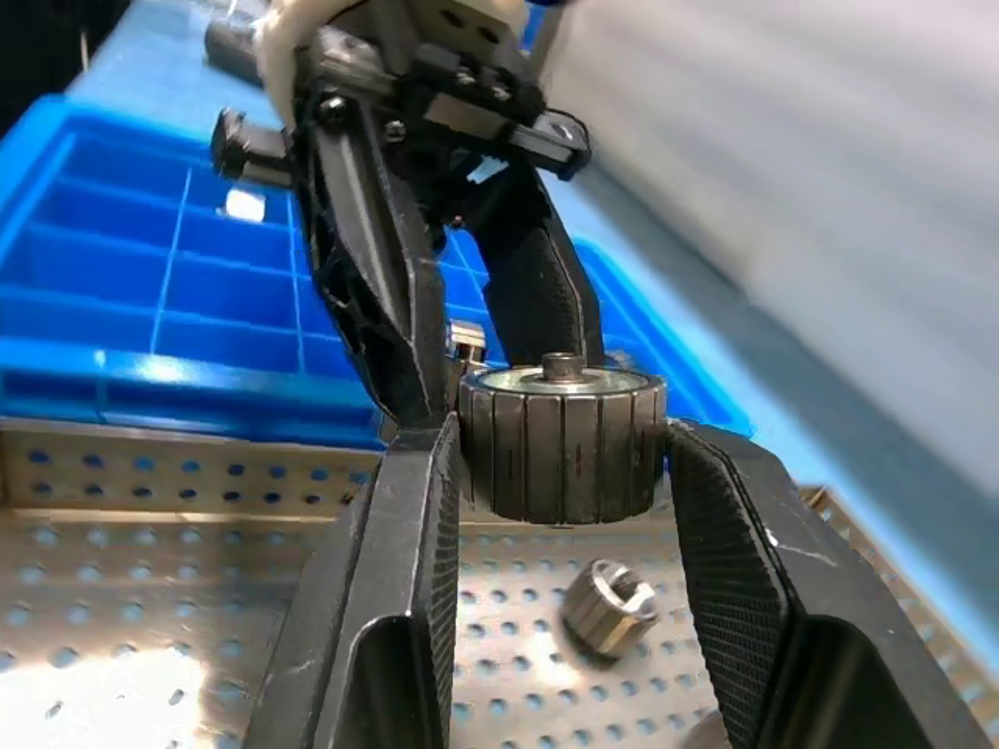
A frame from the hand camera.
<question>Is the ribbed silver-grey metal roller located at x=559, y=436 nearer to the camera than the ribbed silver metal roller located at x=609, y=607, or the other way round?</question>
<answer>It looks like the ribbed silver-grey metal roller is nearer.</answer>
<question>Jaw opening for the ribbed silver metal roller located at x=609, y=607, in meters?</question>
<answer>Somewhere near 0.03 m.</answer>
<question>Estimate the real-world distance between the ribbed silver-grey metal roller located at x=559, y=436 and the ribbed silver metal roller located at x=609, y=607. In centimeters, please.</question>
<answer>Roughly 16 cm.</answer>
